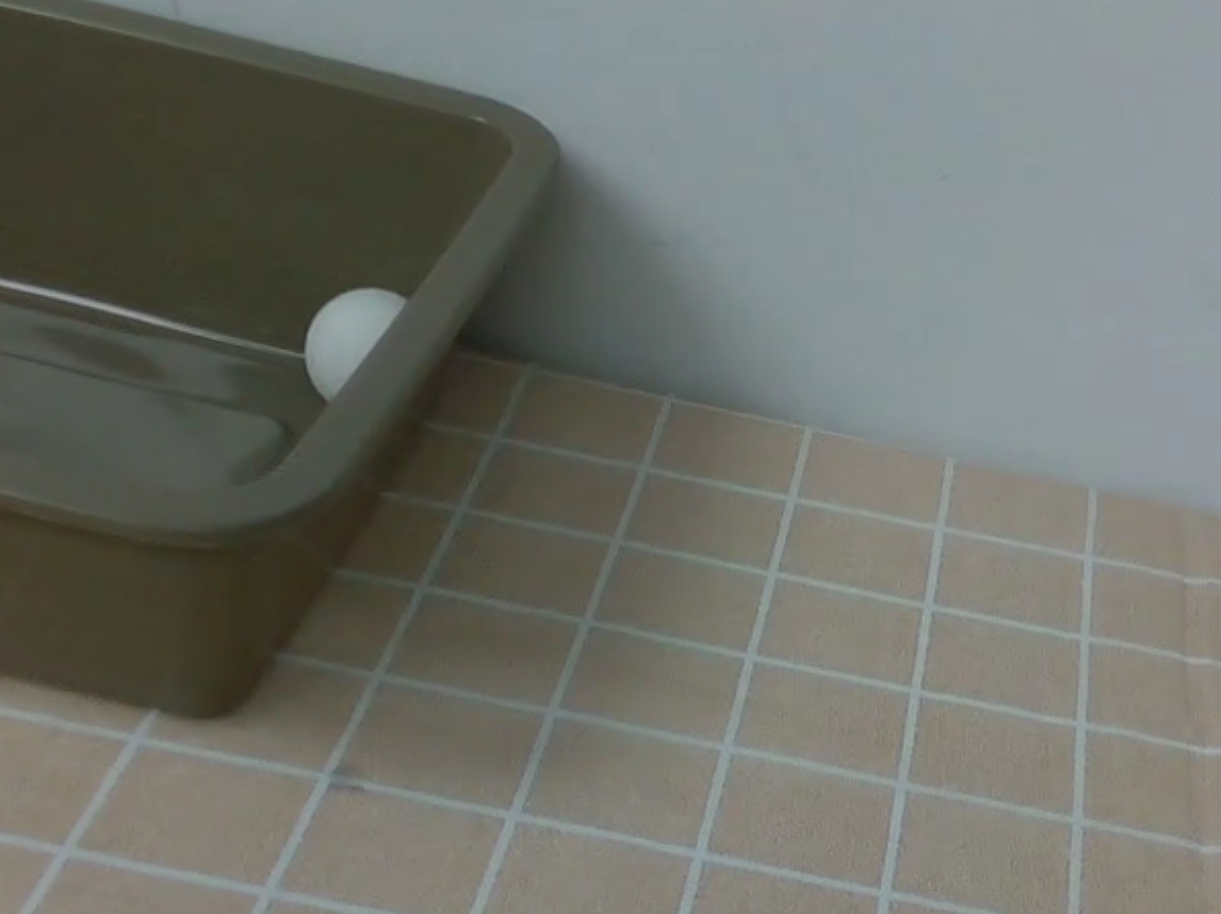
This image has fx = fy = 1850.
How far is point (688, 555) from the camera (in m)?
0.551
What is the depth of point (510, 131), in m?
0.544
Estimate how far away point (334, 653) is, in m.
0.498
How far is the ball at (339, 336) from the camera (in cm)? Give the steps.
Physical size ≈ 3.3 cm
Edges: (309, 376), (377, 289)
Apparent size = √((377 − 309)² + (376 − 289)²) = 110 px
Distance from the camera = focal length × physical size / apparent size = 1850 × 3.3 / 110 = 55.5 cm
